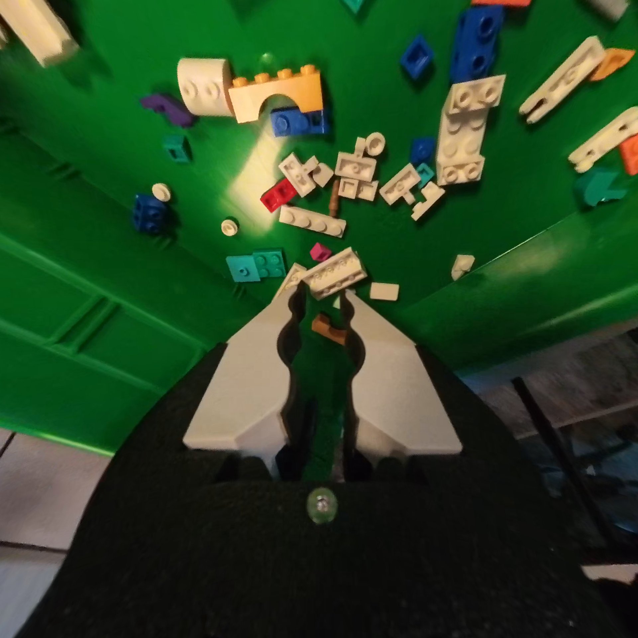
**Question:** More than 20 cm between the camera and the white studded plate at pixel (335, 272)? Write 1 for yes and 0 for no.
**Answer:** 0

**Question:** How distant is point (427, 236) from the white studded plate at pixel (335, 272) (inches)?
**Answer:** 2.0

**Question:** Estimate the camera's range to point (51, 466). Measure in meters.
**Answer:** 1.679

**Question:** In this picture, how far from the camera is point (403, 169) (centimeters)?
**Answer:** 11.4

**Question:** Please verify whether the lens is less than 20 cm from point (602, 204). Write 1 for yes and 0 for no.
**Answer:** 1

